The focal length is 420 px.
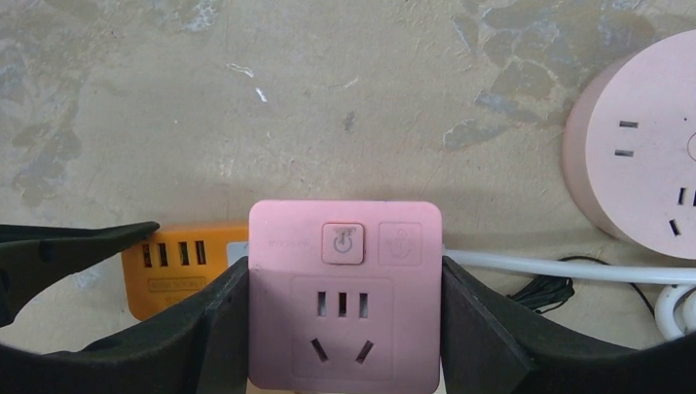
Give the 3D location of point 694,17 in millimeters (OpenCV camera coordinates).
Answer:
(170, -88, 204)

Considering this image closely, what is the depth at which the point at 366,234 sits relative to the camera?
0.125m

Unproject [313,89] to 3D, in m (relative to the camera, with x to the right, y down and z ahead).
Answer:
(-0.019, -0.060, 0.236)

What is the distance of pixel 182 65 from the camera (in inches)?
9.76

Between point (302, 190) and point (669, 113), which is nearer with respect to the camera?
point (669, 113)

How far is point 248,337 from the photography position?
12.8 cm

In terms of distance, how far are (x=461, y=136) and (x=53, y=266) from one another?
192 millimetres

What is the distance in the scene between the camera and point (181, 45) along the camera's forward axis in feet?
0.812

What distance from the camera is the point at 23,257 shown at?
0.137 m

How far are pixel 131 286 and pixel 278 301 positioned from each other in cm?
13.8

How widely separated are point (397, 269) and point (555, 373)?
64 millimetres

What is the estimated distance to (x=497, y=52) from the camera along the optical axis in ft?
0.721

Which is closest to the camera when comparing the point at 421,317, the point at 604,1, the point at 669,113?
the point at 421,317

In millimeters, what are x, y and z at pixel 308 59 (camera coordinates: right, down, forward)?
(-22, -76, 236)

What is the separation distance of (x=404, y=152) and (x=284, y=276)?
4.90 inches

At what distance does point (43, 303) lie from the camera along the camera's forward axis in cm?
27.1

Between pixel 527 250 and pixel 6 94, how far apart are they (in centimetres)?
32.8

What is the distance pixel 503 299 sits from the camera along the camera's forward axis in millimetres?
105

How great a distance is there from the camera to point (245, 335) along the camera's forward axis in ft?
0.421

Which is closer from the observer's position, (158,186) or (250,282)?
(250,282)

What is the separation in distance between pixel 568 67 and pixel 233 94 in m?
0.182

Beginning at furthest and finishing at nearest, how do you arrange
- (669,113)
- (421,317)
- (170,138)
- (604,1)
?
1. (170,138)
2. (604,1)
3. (669,113)
4. (421,317)

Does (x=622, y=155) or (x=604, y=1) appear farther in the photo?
(x=604, y=1)
